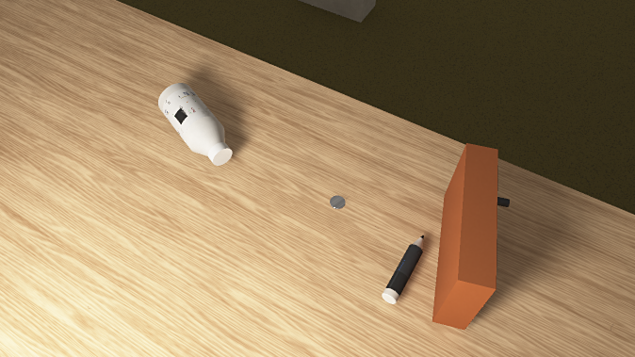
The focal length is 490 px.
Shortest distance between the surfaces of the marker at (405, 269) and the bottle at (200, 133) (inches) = 10.2
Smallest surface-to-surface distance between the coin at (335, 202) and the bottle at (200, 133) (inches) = 5.8
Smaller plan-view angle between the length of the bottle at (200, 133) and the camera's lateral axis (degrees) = 52
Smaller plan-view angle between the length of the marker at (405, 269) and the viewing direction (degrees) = 28
